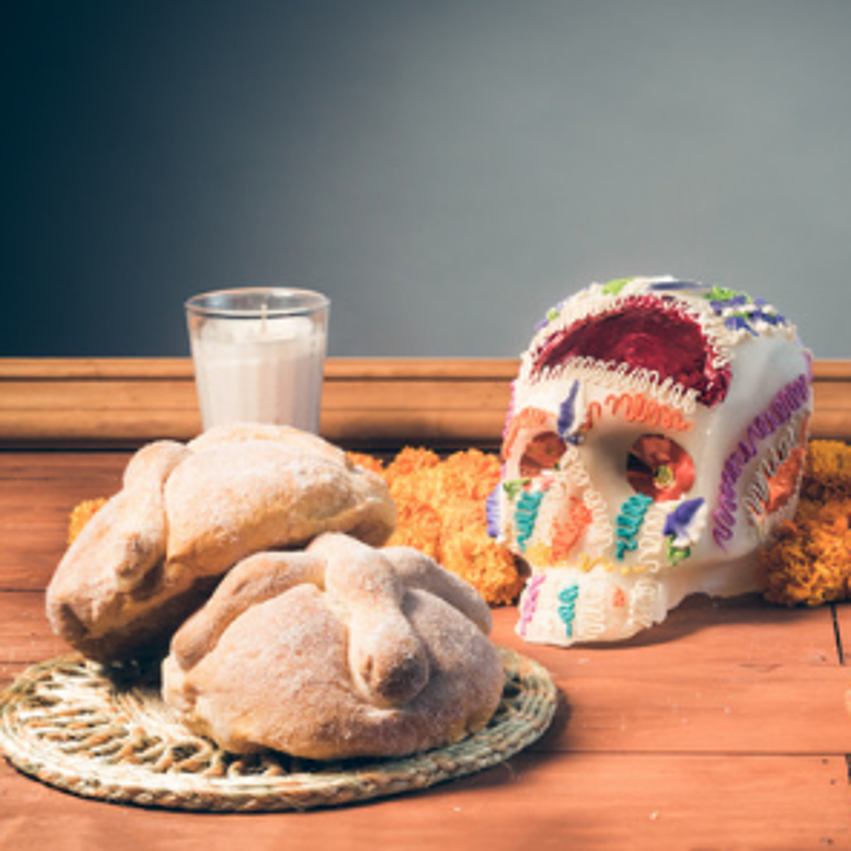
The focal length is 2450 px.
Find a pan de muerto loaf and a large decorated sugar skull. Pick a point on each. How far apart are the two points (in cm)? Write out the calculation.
Pan de muerto loaf: at (202, 530), depth: about 95.6 cm
Large decorated sugar skull: at (648, 452), depth: about 113.1 cm
Gap in the image plane: about 17.0 cm
Depth gap = 113.1 - 95.6 = 17.5 cm
Straight-line distance = sqrt(gap in the image plane^2 + depth gap^2) = sqrt(17.0^2 + 17.5^2) = 24.4 cm
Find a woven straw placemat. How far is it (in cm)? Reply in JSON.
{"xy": [202, 774], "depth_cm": 91.3}
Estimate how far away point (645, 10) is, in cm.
136.4
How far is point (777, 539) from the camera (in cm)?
113.8
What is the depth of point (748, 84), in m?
1.372
